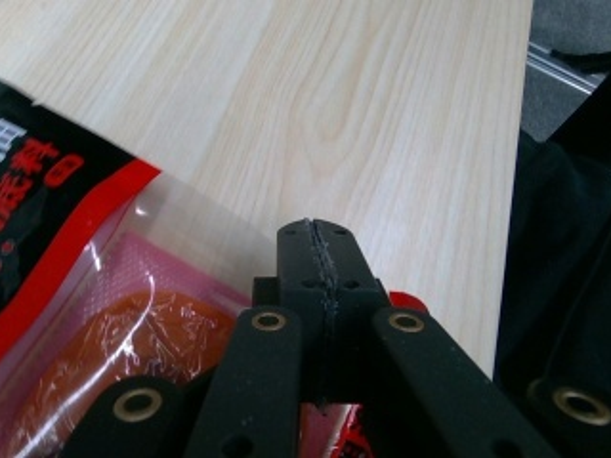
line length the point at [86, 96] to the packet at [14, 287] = 6.4 centimeters
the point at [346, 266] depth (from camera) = 8.5 centimeters
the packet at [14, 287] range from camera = 9.2 centimeters
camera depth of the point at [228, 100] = 13.7 centimeters
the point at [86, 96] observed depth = 12.4 centimeters
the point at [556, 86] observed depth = 112.5 centimeters
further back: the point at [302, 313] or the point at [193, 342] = the point at [193, 342]
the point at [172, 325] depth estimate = 10.7 centimeters
